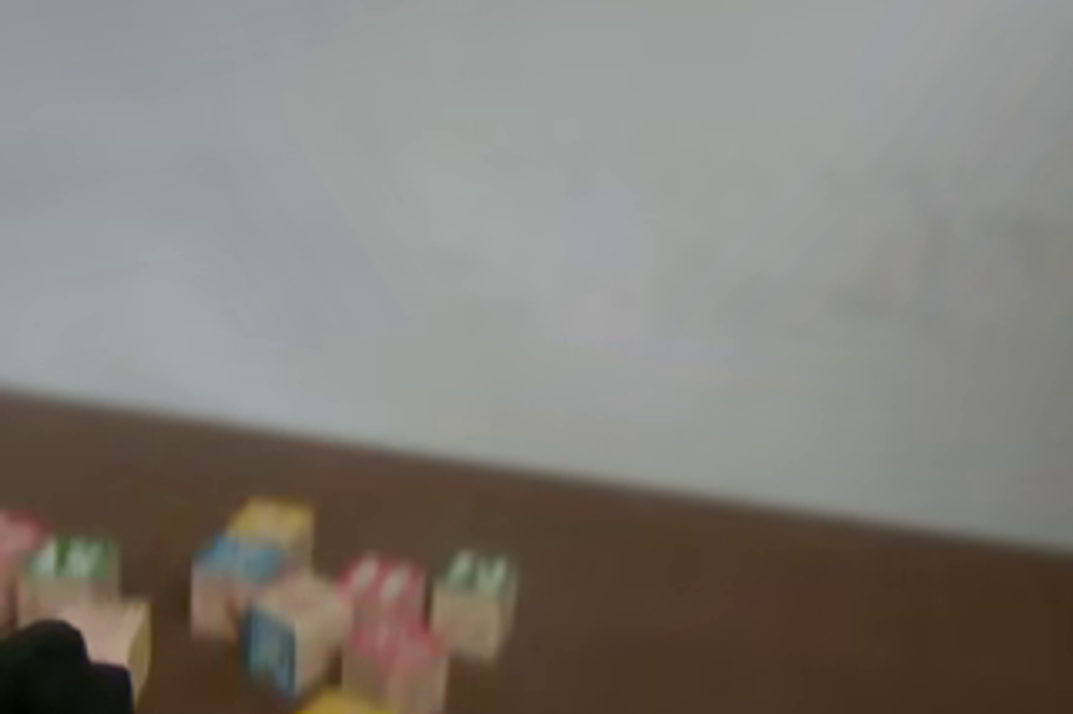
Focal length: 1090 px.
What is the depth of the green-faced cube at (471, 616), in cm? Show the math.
Actual size ≈ 4.3 cm
Opposite edges: (465, 654), (481, 555)
Size in the image = √((481 - 465)² + (654 - 555)²) = 100 px
Depth = focal length · actual size / size in the image = 1090 · 4.3 / 100 = 46.9 cm
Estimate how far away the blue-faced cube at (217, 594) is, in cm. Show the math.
Actual size ≈ 4.4 cm
Opposite edges: (191, 628), (257, 544)
Size in the image = √((257 - 191)² + (628 - 544)²) = 107 px
Depth = focal length · actual size / size in the image = 1090 · 4.4 / 107 = 44.8 cm
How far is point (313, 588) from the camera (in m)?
0.452
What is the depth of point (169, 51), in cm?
60.1
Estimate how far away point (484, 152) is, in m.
0.609
